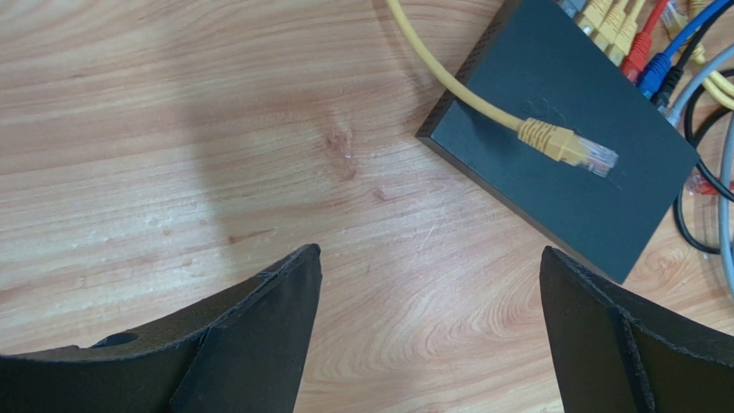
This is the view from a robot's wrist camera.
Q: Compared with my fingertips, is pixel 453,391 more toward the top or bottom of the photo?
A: bottom
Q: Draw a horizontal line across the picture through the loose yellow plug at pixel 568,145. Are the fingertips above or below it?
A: below
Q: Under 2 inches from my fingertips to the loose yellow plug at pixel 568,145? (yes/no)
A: no
